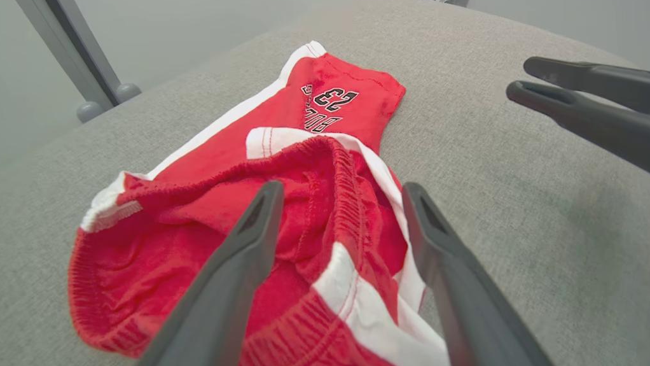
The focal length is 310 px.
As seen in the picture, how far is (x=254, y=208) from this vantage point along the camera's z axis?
93 millimetres

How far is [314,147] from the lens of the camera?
6.83 inches

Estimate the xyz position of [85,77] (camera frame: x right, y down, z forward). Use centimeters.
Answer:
(-39.6, -17.4, 53.0)

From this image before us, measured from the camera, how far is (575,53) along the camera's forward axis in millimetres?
351

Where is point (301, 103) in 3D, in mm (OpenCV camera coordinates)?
(-19, -66, 258)

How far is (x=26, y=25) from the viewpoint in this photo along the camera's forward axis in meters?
0.441

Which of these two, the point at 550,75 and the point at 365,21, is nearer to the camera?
the point at 550,75

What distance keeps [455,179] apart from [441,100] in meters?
0.098

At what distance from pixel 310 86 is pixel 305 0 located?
0.567 m

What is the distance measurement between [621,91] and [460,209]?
11.2 centimetres

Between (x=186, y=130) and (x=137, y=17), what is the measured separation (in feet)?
1.339

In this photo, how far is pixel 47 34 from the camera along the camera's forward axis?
0.463m

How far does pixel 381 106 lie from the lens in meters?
0.262

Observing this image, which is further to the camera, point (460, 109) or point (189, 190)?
point (460, 109)

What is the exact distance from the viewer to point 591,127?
0.124 m

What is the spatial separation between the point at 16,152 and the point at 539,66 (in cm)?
70.5

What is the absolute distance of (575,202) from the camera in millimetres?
219

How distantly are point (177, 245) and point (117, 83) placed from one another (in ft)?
1.754

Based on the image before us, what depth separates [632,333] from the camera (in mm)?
165

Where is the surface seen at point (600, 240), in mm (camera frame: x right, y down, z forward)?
(192, 41, 200)

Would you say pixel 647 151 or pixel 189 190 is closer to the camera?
pixel 647 151

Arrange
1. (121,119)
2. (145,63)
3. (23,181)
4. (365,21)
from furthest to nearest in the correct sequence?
1. (145,63)
2. (365,21)
3. (121,119)
4. (23,181)

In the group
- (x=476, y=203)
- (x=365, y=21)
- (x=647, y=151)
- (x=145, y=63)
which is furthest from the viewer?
(x=145, y=63)
